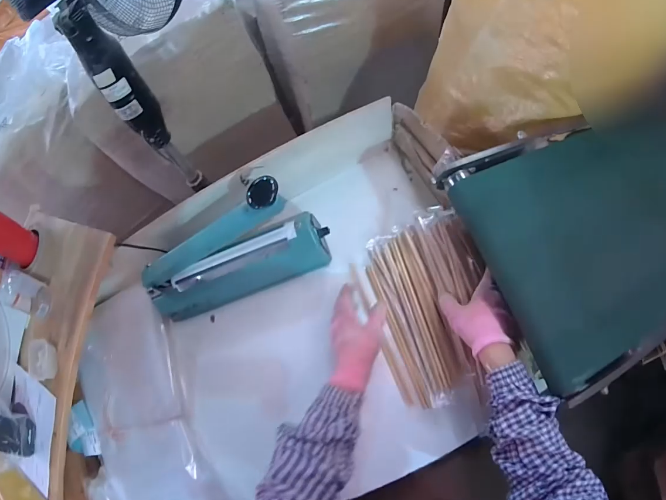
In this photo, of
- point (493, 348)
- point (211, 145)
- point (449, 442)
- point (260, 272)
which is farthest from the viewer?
point (211, 145)

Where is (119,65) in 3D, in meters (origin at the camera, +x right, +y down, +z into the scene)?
(-0.343, -0.280, 0.441)

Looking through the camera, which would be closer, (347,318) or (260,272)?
(347,318)

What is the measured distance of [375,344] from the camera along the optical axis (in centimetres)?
45.3

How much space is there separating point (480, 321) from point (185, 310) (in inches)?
18.52

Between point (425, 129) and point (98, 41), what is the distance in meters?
0.547

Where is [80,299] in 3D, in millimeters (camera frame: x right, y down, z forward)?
(-417, 82, 484)

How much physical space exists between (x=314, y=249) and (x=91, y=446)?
1.911 feet

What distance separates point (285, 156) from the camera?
1.788 feet

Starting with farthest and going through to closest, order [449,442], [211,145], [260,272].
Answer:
[211,145]
[260,272]
[449,442]

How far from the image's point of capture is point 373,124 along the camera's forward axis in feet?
1.869

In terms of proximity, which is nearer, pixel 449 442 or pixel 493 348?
pixel 493 348

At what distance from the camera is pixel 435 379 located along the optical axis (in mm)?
472

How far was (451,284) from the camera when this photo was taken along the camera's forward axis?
1.596 ft

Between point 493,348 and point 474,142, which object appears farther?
point 474,142

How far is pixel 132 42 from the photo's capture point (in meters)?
0.637

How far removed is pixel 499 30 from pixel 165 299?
708 millimetres

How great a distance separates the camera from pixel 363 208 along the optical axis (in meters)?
0.616

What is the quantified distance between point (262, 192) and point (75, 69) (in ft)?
2.234

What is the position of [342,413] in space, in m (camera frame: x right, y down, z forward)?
(0.007, 0.192, 0.394)

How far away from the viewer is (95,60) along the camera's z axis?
1.349 ft

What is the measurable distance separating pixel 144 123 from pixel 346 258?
43.4cm

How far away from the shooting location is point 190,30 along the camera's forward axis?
66.4 centimetres
